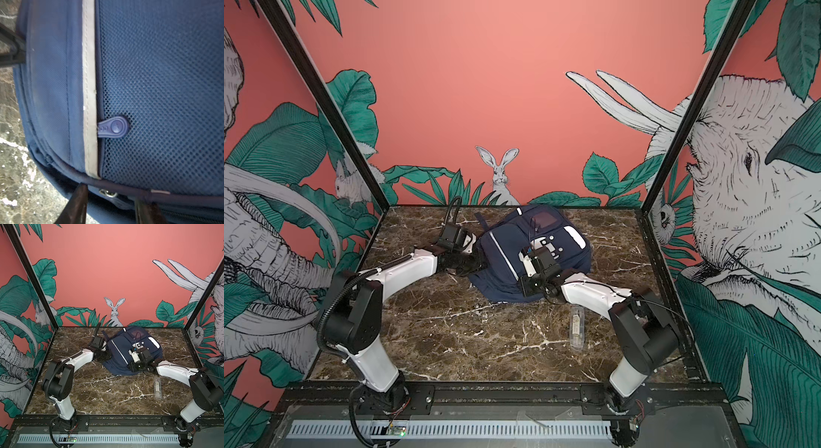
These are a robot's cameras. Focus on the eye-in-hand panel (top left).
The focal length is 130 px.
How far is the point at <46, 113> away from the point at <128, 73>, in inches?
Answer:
2.9 in
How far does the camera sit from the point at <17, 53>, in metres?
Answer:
0.111 m
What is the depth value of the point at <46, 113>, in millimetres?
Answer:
103 mm
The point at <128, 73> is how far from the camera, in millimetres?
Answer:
79 mm
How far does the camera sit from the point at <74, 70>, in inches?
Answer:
3.6 in
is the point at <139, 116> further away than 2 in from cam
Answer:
yes
